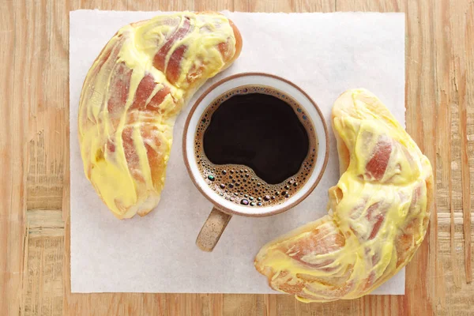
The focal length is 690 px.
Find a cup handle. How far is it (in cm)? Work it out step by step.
Location: (212, 230)
Opposite edges: (201, 250), (223, 212)
Size in pixels = √((223 - 201)² + (250 - 212)²) = 44 px
True size ≈ 2.6 cm
Depth = focal length × true size / size in pixels = 690 × 2.6 / 44 = 40.8 cm
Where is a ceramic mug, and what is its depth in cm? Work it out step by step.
Location: (219, 201)
Opposite edges: (200, 246), (287, 80)
Size in pixels = √((287 - 200)² + (246 - 80)²) = 187 px
True size ≈ 11.4 cm
Depth = focal length × true size / size in pixels = 690 × 11.4 / 187 = 42.1 cm
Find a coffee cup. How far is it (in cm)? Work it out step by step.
Location: (253, 148)
Opposite edges: (201, 248), (288, 82)
Size in pixels = √((288 - 201)² + (248 - 82)²) = 187 px
True size ≈ 11.9 cm
Depth = focal length × true size / size in pixels = 690 × 11.9 / 187 = 43.9 cm
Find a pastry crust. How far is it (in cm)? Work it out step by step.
Location: (358, 211)
Opposite edges: (314, 301), (399, 124)
Size in pixels = √((399 - 314)² + (301 - 124)²) = 196 px
True size ≈ 12.5 cm
Depth = focal length × true size / size in pixels = 690 × 12.5 / 196 = 44.0 cm
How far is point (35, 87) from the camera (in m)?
0.465
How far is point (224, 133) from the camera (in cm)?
43.6
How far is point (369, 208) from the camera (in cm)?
42.9
